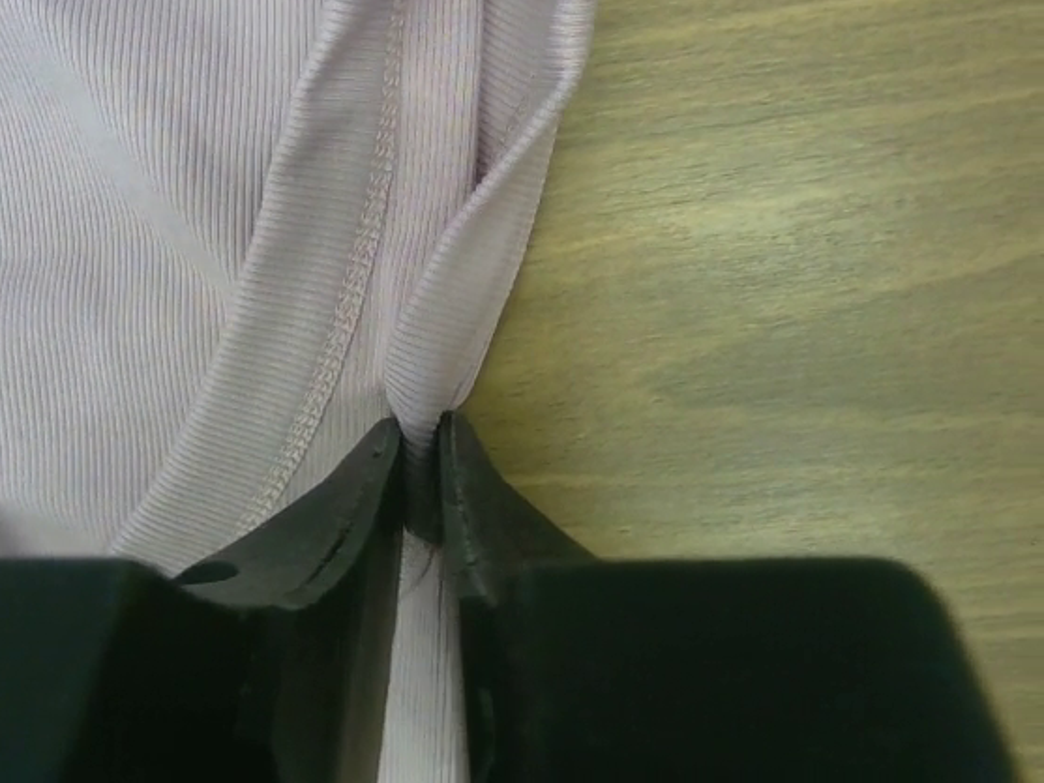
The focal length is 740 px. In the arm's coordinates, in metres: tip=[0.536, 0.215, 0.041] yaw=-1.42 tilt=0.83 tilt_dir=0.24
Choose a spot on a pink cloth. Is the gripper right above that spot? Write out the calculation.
Pink cloth: pixel (195, 150)
Going straight down, the gripper lands at: (422, 434)
Gap right in the image: about -0.044 m
Gap up in the image: about 0.056 m
Image right, in the arm's axes = (cos(yaw), sin(yaw)) = (cos(-1.42), sin(-1.42)) = (0.150, -0.989)
Image up, in the arm's axes = (-sin(yaw), cos(yaw)) = (0.989, 0.150)
Move = gap right * image right + gap up * image up = -0.044 * (0.150, -0.989) + 0.056 * (0.989, 0.150) = (0.049, 0.052) m
Target = tip + move = (0.536, 0.215) + (0.049, 0.052) = (0.585, 0.267) m
Length of the move = sqrt(0.049^2 + 0.052^2) = 0.071 m
Lined up (within 0.02 m)? 0.071 >= 0.02, so no
